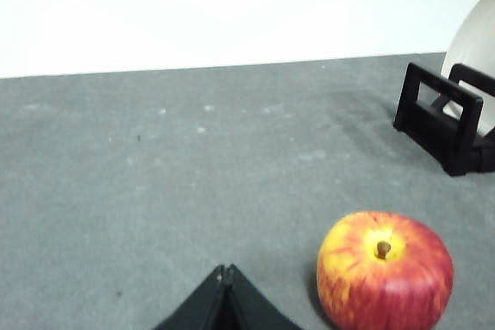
State whether the apple near (384, 267) appears left or right of the gripper.
I'm going with right.
How much reach is still needed along the approach axis to get level with the apple near (384, 267)?
Approximately 7.6cm.
